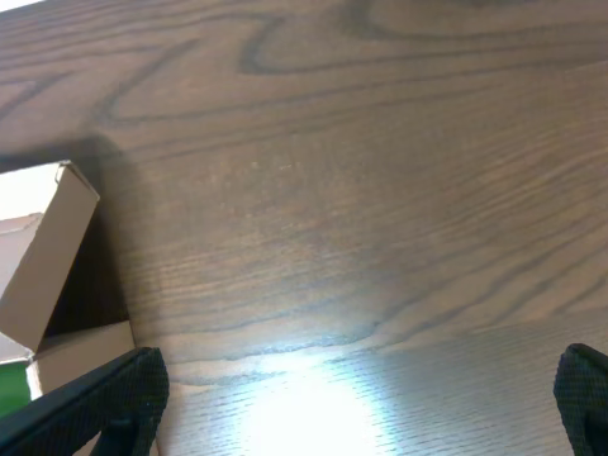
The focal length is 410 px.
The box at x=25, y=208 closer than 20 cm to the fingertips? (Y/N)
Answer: N
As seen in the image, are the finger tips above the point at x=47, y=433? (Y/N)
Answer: Y
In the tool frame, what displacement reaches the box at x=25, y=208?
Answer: left by 25.7 cm / down by 4.6 cm / forward by 21.7 cm
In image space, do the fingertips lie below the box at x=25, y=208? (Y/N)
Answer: Y
